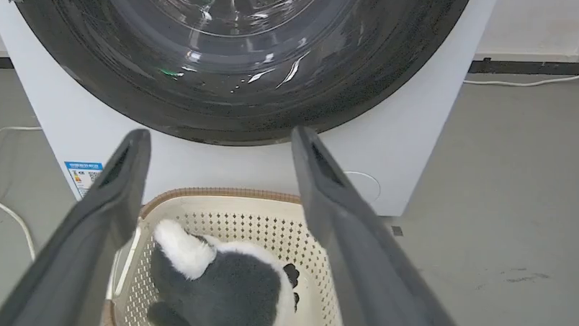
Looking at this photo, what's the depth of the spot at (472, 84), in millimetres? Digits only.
1053

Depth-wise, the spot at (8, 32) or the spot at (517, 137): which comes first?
spot at (8, 32)

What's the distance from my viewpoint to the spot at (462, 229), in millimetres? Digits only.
711

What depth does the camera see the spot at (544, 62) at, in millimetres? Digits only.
1067

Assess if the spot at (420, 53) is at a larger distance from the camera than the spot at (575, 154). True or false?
false

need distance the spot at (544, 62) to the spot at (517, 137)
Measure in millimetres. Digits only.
336

